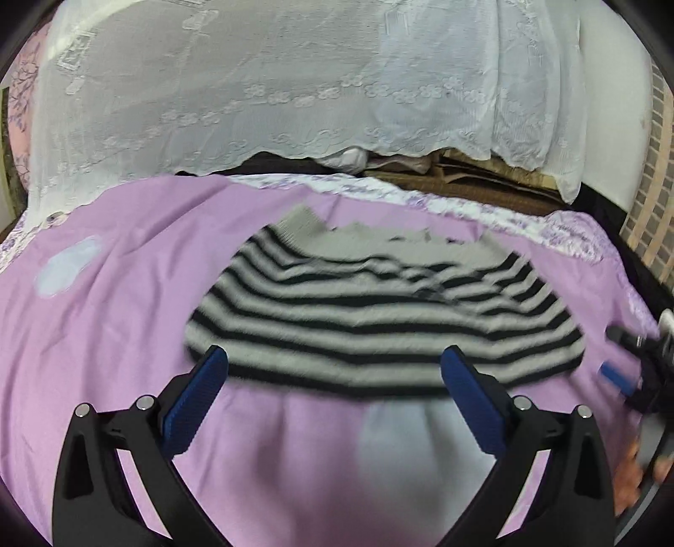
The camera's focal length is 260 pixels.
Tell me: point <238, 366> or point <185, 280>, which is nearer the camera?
point <238, 366>
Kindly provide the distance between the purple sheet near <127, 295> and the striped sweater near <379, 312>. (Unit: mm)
roughly 274mm
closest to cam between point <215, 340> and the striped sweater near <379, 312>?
point <215, 340>
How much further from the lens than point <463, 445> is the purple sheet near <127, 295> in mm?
roughly 84mm
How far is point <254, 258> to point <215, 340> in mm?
roughly 105mm
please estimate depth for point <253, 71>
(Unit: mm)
roughly 431mm
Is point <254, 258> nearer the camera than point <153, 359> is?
no
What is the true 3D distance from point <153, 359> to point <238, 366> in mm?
roughly 85mm
